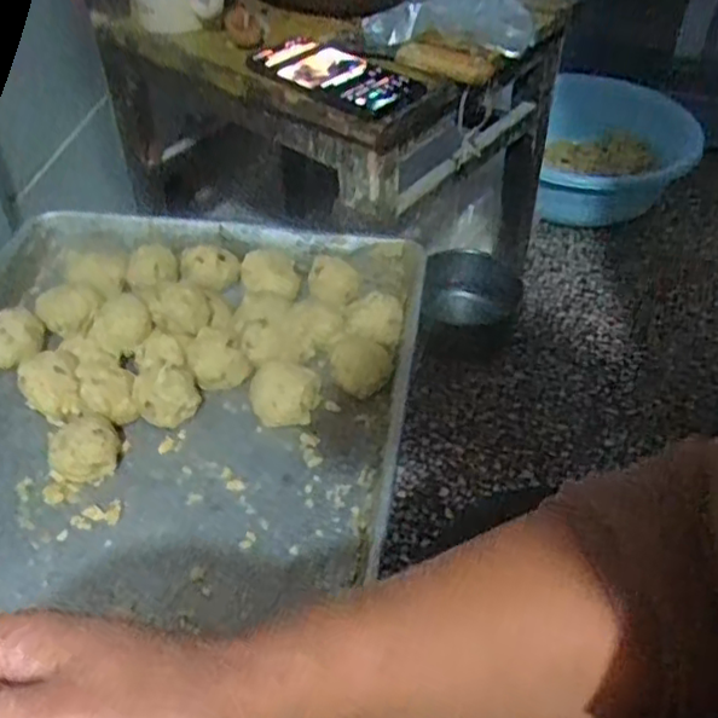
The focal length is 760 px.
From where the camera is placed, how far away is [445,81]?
27.90 inches

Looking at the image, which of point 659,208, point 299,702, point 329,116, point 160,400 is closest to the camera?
point 299,702

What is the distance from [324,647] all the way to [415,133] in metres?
0.543

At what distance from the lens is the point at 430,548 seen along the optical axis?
0.825 m

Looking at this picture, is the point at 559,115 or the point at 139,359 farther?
the point at 559,115

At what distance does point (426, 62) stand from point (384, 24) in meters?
0.069

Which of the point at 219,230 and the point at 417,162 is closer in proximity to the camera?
the point at 219,230

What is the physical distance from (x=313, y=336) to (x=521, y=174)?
0.533 metres

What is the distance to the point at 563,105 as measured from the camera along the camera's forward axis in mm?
1277

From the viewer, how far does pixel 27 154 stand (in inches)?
35.67

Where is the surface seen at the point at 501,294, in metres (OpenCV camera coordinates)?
(0.208, -0.095, 1.115)

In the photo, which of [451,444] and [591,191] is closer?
[451,444]

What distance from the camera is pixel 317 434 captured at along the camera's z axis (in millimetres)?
596

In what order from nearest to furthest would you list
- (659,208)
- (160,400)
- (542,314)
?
(160,400) < (542,314) < (659,208)

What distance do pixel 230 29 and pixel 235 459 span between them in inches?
17.71

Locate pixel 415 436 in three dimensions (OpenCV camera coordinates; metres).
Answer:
(0.069, 0.096, 0.933)

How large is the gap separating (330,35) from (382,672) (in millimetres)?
672

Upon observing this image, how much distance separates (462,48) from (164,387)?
0.448m

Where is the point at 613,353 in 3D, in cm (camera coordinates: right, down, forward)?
(35.5, -0.8, 106.2)

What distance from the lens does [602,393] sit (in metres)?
1.001

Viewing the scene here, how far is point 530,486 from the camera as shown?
0.891 m

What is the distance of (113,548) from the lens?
533 mm

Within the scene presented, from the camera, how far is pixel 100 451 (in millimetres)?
557
